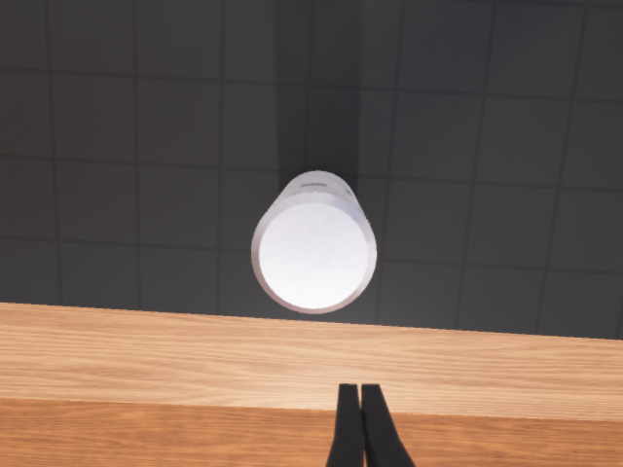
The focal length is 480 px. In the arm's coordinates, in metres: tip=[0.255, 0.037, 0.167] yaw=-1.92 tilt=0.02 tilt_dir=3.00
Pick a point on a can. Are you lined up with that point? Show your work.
Can: pixel (314, 245)
Going straight down, the gripper lands at: (339, 252)
Gap right in the picture ≈ -0.015 m
Gap up in the picture ≈ 0.036 m
Picture right, in the arm's axes = (cos(yaw), sin(yaw)) = (cos(-1.92), sin(-1.92)) = (-0.342, -0.940)
Picture up, in the arm's axes = (-sin(yaw), cos(yaw)) = (0.940, -0.342)
Move = gap right · picture right + gap up · picture up = -0.015 · (-0.342, -0.940) + 0.036 · (0.940, -0.342) = (0.039, 0.002) m
Goal = tip + move = (0.255, 0.037) + (0.039, 0.002) = (0.294, 0.039) m
Length of the move = √(0.039² + 0.002²) = 0.039 m
Lined up (within 0.02 m)? 0.039 ≥ 0.02, so no
